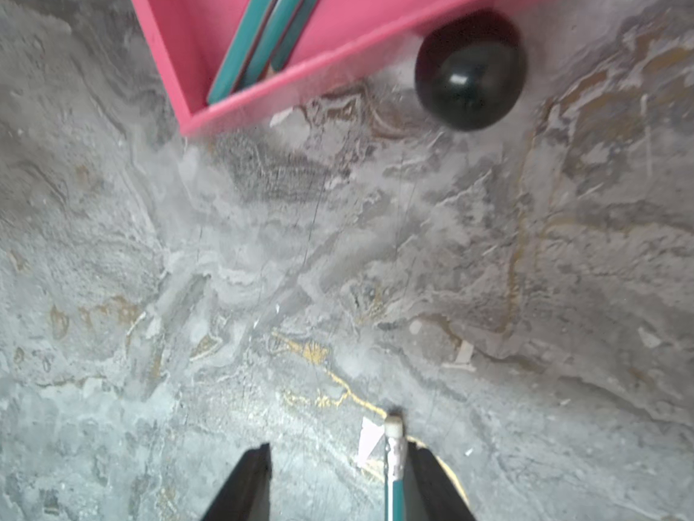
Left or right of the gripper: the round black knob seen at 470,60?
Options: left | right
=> right
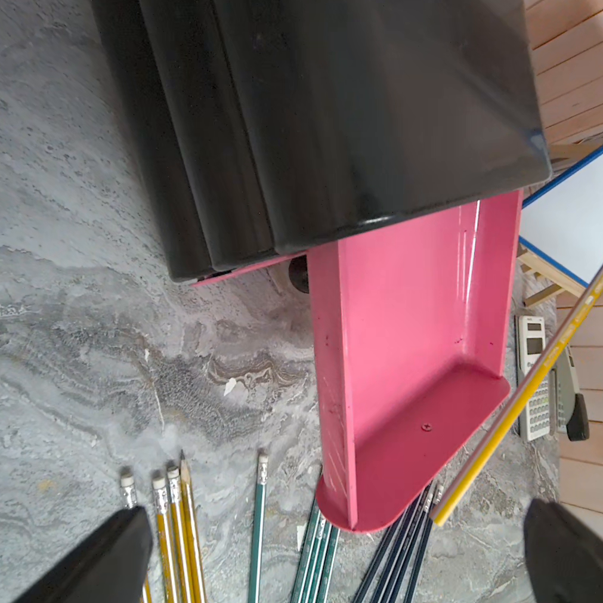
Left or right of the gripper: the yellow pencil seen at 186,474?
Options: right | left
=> left
